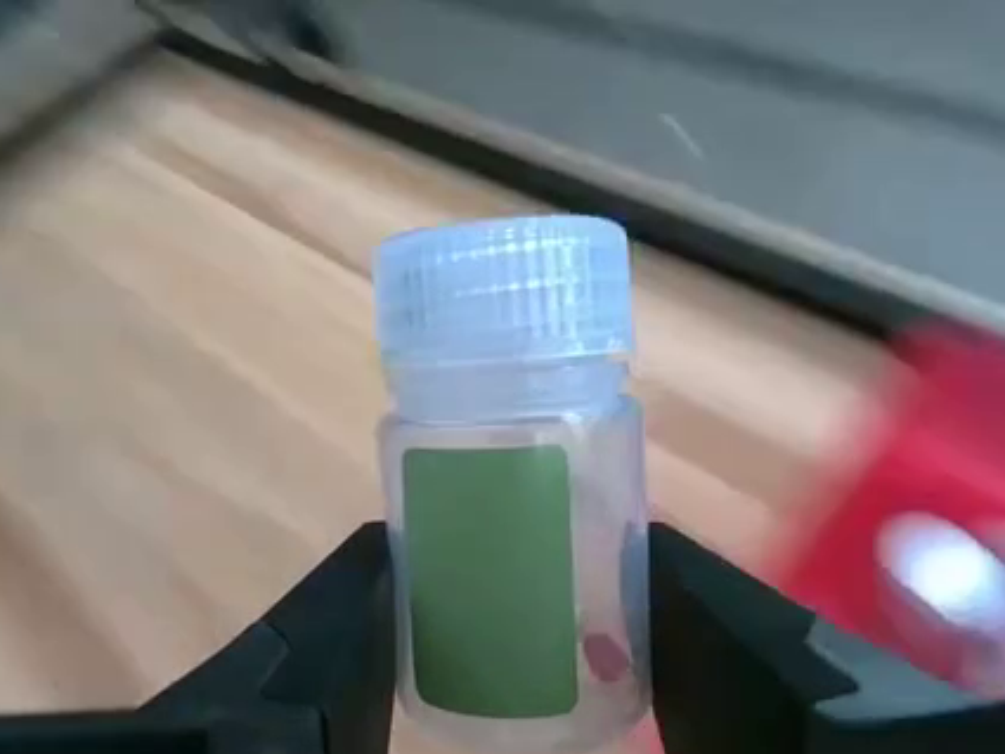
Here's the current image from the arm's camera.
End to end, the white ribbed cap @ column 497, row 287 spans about 0.031m.
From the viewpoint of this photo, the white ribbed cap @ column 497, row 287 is 0.086m away.
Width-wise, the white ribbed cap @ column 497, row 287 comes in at 0.016m.
